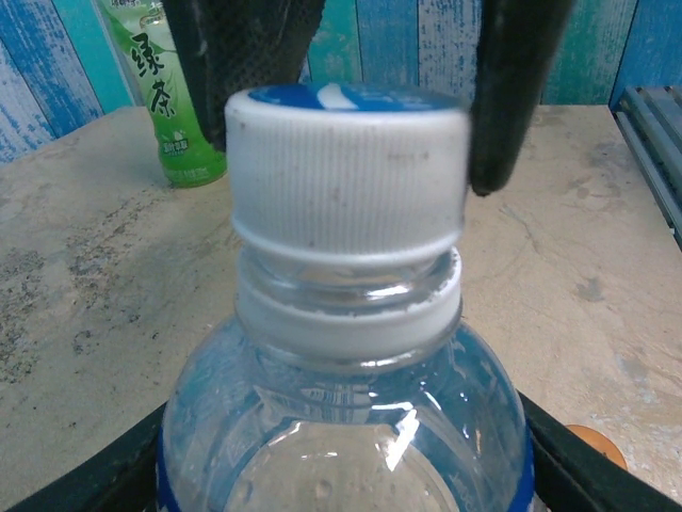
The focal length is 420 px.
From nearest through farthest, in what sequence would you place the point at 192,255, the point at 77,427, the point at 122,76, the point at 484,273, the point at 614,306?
1. the point at 77,427
2. the point at 614,306
3. the point at 484,273
4. the point at 192,255
5. the point at 122,76

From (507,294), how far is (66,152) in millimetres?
566

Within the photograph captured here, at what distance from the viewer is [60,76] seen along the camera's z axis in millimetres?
595

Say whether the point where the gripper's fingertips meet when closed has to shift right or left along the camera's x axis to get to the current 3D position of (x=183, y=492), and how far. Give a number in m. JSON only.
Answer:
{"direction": "left", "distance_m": 0.023}

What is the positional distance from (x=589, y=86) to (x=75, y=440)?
626 millimetres

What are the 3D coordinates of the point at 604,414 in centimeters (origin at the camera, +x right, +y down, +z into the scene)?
(11.8, 7.1, 18.5)

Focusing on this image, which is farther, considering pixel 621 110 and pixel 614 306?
pixel 621 110

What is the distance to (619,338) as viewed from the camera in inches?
8.53

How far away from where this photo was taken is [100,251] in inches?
13.31

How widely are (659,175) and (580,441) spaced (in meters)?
0.38

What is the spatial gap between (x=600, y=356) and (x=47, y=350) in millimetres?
316

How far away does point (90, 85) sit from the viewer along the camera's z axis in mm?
640

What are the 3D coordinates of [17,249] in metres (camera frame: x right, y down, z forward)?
(-0.281, -0.006, 0.355)

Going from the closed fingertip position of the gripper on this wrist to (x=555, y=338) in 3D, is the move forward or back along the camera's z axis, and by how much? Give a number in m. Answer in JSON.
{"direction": "forward", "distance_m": 0.126}

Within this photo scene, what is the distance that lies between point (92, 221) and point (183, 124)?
123 mm

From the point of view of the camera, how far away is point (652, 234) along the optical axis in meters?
0.28

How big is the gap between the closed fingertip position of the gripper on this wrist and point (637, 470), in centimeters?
14.7

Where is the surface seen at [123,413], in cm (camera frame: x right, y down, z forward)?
(-11.3, 8.1, 21.2)

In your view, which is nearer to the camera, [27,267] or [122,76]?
[27,267]

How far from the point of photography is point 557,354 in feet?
0.70

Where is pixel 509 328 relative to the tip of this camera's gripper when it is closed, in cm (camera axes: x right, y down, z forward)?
(9.2, 0.6, 13.5)

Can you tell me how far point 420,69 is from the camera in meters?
0.57

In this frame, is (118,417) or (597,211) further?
(597,211)

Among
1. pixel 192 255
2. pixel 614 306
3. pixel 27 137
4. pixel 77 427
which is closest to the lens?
pixel 77 427

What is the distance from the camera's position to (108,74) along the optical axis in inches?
26.28

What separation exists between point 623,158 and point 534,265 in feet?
0.62

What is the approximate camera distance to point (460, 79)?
0.56 meters
